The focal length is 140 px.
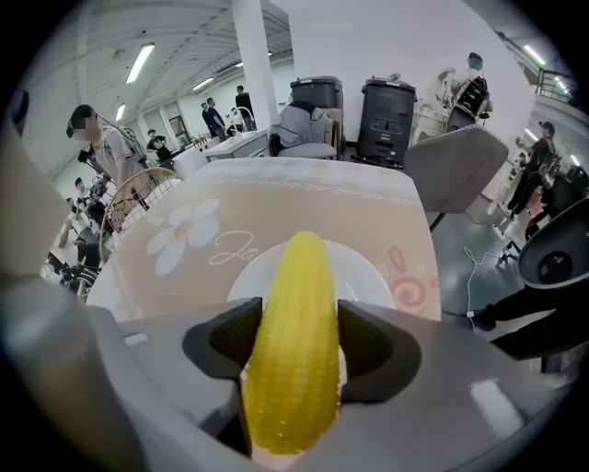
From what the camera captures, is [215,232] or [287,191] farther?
[287,191]

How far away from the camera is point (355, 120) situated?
1.76m

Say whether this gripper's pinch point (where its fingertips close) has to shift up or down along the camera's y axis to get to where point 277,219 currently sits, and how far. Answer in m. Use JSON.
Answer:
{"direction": "up", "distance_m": 0.071}

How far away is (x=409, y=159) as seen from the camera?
360 mm

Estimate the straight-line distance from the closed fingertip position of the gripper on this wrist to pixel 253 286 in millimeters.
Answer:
47

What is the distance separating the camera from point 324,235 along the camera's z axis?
0.567 ft

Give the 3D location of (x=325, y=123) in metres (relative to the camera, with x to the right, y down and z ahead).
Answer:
(0.217, -0.873, 0.947)

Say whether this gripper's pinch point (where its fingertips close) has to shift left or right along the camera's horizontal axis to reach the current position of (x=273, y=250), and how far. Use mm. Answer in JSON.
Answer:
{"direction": "left", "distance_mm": 21}

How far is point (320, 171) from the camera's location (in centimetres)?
28.0

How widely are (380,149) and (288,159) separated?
1647 mm

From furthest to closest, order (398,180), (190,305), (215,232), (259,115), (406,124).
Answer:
(259,115) → (406,124) → (398,180) → (215,232) → (190,305)

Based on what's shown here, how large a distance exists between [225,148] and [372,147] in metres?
1.63

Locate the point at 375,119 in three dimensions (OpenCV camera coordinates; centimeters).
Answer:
(84.5, -122.9, 114.9)

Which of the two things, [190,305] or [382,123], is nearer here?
[190,305]

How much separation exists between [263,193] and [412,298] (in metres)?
0.27

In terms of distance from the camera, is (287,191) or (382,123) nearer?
(287,191)

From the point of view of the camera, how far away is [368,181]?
0.789 feet

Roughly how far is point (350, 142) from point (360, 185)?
2.50m

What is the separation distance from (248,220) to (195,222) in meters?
0.12

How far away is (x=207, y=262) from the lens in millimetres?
164

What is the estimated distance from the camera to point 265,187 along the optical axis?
0.26 meters

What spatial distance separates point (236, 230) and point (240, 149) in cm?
146.7

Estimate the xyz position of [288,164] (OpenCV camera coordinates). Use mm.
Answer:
(-24, -164, 318)

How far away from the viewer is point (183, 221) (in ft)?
0.75

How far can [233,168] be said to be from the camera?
35.6 cm

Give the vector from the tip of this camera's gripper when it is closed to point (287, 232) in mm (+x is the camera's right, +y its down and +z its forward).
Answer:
(-7, -52, 76)

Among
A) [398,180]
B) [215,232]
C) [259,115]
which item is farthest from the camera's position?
[259,115]
